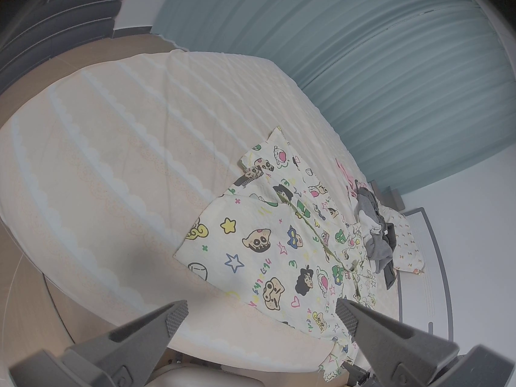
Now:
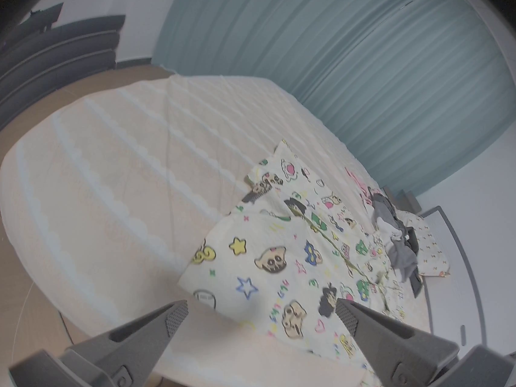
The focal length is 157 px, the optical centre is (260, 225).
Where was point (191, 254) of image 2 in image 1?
[186, 230]
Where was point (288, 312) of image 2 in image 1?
[268, 287]
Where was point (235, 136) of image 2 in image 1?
[232, 118]
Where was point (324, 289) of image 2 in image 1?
[302, 270]
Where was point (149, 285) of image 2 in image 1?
[148, 257]
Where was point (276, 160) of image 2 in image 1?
[269, 146]
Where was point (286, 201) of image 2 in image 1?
[275, 187]
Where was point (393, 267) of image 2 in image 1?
[369, 258]
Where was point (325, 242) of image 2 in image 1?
[307, 228]
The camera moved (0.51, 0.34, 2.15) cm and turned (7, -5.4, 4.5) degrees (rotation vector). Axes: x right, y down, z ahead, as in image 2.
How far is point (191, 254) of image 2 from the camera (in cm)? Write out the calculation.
Match in image 1: (186, 230)
Lens distortion: small
Without the rotation = (186, 230) rotated by (-7, 5.4, -4.5) degrees = (204, 254)
Shift in x = 204 − 191 = 13 px
Pixels from centre = 204 − 260 = -56 px
Depth = (focal length × move right − pixels from centre × move ahead) ÷ shift = (157 × 0.51 − (-56) × 2.15) ÷ 13 = (80.07 − (-120.4)) ÷ 13 = 200.47 ÷ 13 = 15.4 cm
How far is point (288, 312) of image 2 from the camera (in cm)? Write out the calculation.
Match in image 1: (268, 287)
Lens distortion: too large to triangulate
Depth ≈ 18.2 cm
